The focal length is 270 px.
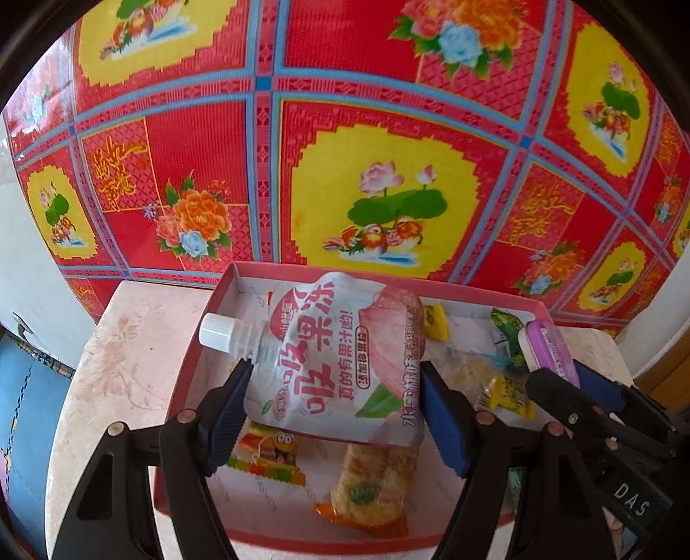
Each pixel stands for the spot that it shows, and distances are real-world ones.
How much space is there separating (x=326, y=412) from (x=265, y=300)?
0.416ft

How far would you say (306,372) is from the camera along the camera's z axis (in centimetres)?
9.4

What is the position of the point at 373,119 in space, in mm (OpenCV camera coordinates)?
(20, -87, 111)

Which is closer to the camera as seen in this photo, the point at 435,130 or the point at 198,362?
the point at 435,130

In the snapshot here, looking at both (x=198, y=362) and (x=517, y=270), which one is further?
(x=517, y=270)

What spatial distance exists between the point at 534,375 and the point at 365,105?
16.3 cm

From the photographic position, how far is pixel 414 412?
90 millimetres

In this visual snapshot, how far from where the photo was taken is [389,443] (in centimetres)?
8.7

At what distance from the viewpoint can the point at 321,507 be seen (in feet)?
0.329

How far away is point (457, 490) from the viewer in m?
0.117

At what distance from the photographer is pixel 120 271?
18.9 centimetres

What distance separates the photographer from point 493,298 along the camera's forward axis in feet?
0.651

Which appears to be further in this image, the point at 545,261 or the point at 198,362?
the point at 545,261

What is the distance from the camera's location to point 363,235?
167 millimetres

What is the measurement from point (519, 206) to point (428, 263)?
0.079m

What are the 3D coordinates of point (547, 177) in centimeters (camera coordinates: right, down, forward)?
(14.0, -7.6, 11.8)

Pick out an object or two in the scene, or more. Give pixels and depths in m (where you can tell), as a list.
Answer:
- gummy strip (268,456): 0.110 m
- jelly drink pouch (341,361): 0.100 m
- pink tray (196,344)
- pastry packet (373,484): 0.103 m

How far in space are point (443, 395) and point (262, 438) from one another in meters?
0.089
